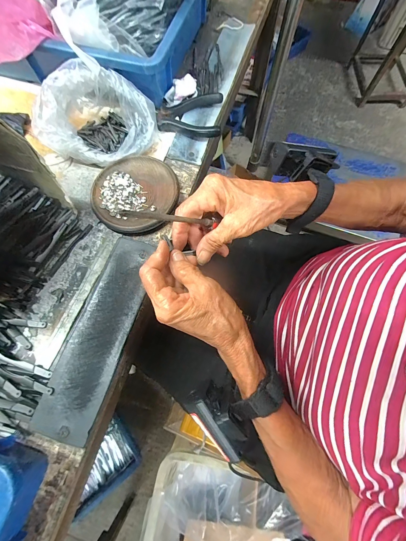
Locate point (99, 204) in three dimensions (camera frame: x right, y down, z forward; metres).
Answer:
(-0.135, -0.085, 0.323)

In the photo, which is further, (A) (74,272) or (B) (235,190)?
(A) (74,272)

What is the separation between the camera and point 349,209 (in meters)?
0.28

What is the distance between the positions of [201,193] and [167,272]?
0.264 feet

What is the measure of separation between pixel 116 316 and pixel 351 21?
215.9cm

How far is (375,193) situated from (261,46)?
2.744 feet

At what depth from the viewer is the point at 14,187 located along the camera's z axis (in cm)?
30.2

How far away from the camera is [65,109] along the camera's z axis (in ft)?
1.08

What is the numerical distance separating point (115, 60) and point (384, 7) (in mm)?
1946

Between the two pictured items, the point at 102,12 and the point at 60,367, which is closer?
the point at 60,367

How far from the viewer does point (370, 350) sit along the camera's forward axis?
22.8cm

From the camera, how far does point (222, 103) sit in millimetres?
382

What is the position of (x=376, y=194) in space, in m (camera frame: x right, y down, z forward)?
(0.197, -0.086, 0.283)

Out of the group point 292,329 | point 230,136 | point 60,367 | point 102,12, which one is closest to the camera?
point 60,367

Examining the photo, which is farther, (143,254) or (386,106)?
(386,106)

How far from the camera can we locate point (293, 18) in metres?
0.60

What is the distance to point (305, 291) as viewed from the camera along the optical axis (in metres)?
0.32

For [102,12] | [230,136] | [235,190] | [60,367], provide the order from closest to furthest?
1. [235,190]
2. [60,367]
3. [102,12]
4. [230,136]

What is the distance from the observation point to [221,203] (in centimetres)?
23.1

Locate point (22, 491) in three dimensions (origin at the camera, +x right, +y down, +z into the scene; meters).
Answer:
(-0.161, 0.198, 0.222)

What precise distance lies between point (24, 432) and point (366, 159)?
4.231 feet

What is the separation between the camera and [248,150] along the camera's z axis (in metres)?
1.19

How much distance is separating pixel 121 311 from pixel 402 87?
1751 mm
